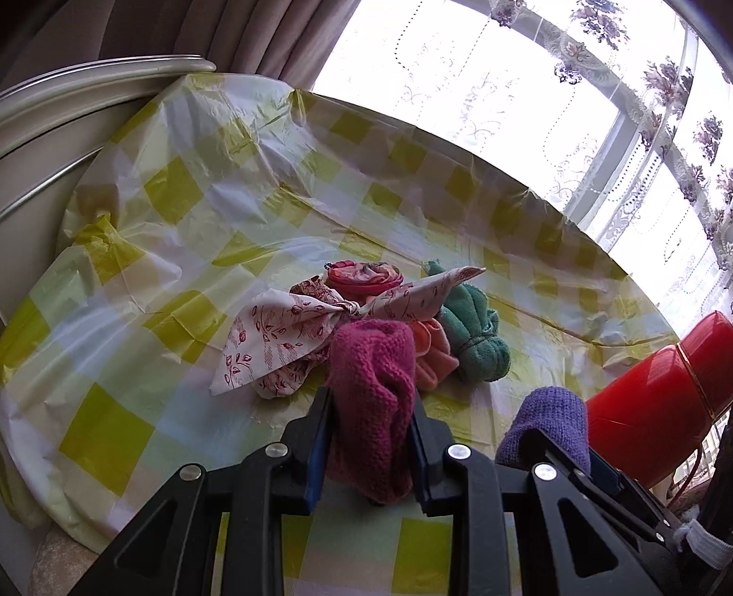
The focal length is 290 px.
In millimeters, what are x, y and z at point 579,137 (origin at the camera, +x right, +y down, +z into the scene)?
(483, -380, 456)

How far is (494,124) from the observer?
19.69 inches

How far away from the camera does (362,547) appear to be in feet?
0.41

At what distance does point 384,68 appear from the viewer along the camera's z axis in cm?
43.5

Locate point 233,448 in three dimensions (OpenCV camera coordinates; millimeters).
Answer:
(-81, 90, 146)

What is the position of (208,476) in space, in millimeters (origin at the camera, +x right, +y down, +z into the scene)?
(-45, 49, 62)

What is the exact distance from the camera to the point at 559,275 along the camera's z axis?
1.585ft

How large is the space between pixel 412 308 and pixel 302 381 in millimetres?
88

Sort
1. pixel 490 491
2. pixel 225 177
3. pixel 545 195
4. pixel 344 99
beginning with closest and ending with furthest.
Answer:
pixel 490 491, pixel 225 177, pixel 344 99, pixel 545 195

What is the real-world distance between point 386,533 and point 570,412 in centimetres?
13.5

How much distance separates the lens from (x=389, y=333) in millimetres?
112

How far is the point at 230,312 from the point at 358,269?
0.13 metres

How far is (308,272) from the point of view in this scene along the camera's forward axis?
298 mm

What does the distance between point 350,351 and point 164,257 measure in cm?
21.9

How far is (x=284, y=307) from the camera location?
0.593ft

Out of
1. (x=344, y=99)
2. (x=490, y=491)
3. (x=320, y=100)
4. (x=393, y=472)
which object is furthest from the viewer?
(x=344, y=99)

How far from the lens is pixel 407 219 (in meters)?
0.45

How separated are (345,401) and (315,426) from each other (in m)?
0.01

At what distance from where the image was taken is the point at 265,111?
0.34 metres

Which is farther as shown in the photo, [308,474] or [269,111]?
[269,111]

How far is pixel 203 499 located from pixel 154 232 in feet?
0.80

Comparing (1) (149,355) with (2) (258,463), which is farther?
(1) (149,355)

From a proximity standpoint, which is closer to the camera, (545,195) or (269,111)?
(269,111)
